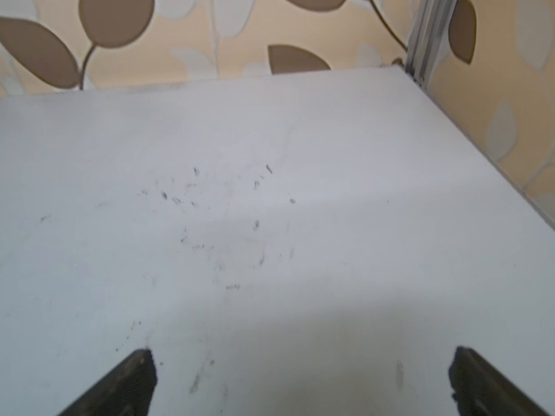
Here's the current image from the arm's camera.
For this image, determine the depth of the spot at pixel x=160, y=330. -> Roughly 20.2 centimeters
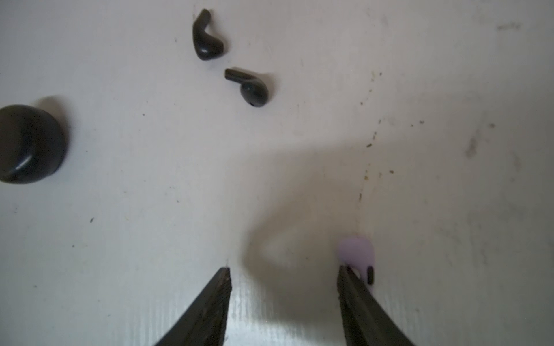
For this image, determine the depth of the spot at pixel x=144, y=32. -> Roughly 13.0 centimeters
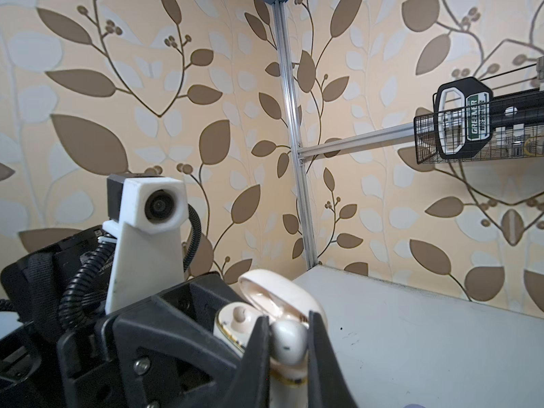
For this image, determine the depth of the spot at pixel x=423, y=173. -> Roughly 58.3 centimeters
